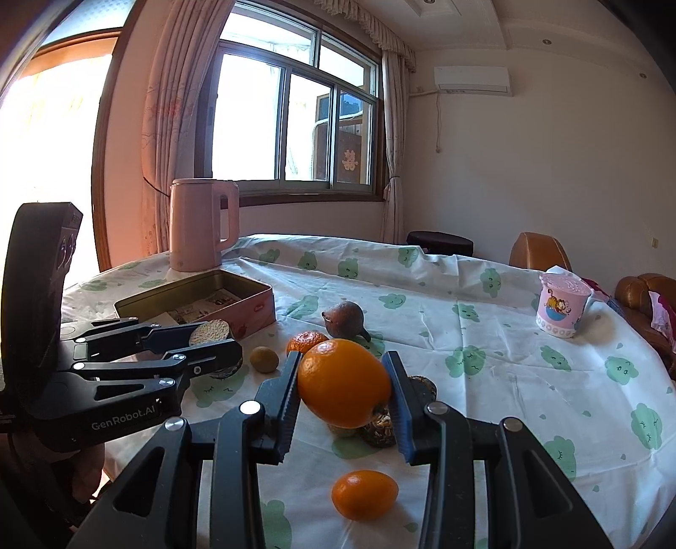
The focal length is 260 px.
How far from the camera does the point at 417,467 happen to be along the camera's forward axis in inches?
5.85

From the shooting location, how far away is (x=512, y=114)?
160.0 centimetres

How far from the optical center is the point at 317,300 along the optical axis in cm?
40.4

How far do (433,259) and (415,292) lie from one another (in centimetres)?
9.1

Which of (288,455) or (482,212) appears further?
(482,212)

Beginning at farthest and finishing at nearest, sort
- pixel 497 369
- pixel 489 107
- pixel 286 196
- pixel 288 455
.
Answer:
pixel 489 107, pixel 286 196, pixel 497 369, pixel 288 455

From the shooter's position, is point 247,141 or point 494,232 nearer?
point 247,141

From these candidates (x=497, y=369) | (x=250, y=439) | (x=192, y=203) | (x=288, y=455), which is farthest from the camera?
(x=192, y=203)

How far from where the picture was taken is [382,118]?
209.6 cm

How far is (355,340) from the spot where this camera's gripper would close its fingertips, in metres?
0.181

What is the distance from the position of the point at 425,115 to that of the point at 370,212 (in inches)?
49.77

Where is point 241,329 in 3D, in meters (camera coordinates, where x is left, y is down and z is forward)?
(0.121, 0.047, 0.296)

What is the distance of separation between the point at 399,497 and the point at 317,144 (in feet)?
6.858

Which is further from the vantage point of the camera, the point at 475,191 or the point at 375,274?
the point at 475,191

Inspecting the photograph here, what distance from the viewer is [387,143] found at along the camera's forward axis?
6.973ft

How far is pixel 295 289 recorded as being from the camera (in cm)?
43.7

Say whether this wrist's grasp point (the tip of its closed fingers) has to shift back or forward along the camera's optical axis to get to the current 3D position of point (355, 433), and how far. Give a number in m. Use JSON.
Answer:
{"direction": "forward", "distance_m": 0.052}

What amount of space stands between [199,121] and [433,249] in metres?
1.892

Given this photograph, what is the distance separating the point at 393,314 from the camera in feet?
1.242

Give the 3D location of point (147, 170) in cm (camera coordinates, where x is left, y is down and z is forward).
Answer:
(84.8, -52.6, 80.7)

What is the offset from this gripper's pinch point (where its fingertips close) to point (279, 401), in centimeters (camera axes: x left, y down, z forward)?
(2.2, 0.0, -5.0)

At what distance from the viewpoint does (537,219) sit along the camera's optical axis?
5.910 ft

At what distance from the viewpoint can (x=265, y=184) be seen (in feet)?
4.848

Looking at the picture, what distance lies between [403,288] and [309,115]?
178.1 cm

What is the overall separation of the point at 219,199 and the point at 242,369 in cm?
44.9

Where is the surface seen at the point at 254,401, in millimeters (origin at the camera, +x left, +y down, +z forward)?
(28, 36, 76)

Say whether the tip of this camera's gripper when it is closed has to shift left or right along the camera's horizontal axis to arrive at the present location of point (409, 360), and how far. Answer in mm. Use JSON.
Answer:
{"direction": "right", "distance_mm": 74}
